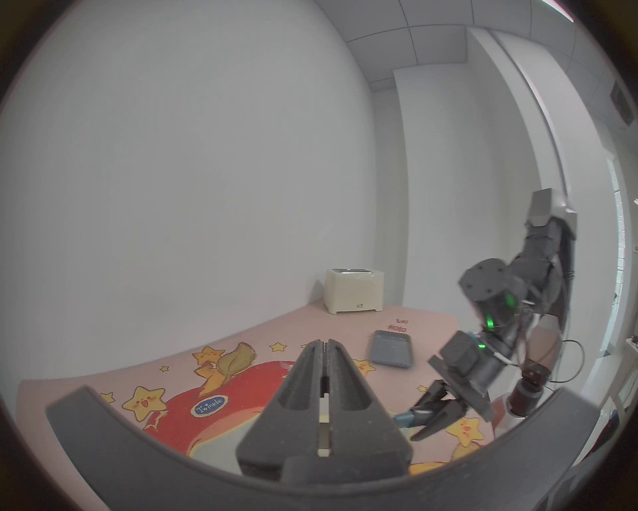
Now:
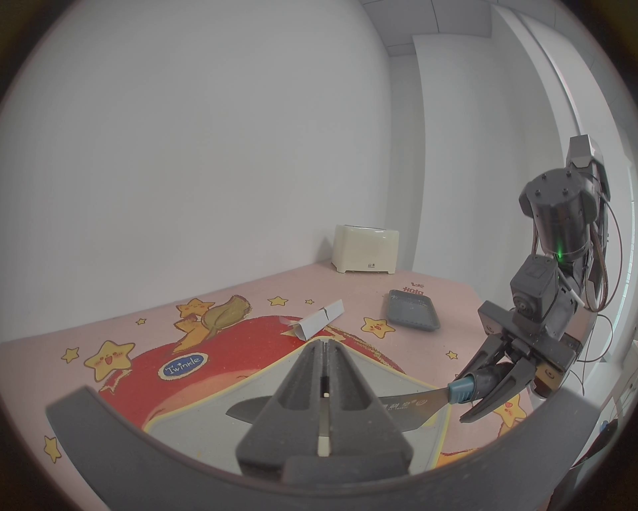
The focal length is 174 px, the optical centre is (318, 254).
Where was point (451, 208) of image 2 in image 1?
[435, 238]
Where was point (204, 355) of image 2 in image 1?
[225, 397]
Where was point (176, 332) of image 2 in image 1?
[197, 378]
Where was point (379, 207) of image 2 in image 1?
[368, 241]
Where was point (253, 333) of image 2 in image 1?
[261, 377]
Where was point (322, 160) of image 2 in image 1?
[312, 211]
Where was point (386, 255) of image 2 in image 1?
[372, 295]
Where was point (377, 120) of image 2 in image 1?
[363, 160]
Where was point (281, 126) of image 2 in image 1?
[275, 187]
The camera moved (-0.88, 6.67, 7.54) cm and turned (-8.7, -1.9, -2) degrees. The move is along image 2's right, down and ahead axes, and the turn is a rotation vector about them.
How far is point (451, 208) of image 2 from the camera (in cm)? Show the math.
Same point in image 1: (435, 238)
Lens distortion: too large to triangulate
Estimated depth ≈ 105.2 cm
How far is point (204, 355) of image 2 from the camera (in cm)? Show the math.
Same point in image 1: (225, 397)
Lens distortion: too large to triangulate
Estimated depth ≈ 18.0 cm
